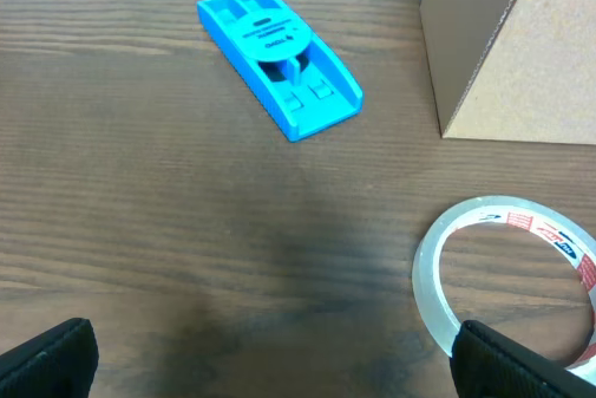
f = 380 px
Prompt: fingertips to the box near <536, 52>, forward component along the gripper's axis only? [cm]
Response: 11.8 cm

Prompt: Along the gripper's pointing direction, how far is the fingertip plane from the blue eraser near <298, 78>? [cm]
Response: 18.3 cm

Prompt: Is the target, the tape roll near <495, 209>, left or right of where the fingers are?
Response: right

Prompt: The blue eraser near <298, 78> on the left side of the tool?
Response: no

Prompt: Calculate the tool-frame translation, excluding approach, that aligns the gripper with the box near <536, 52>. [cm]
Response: right by 12.3 cm; up by 5.8 cm

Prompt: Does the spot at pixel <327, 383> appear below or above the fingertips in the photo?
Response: below

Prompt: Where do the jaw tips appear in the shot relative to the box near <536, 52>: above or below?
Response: below

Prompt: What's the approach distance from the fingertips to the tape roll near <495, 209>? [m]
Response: 0.106 m

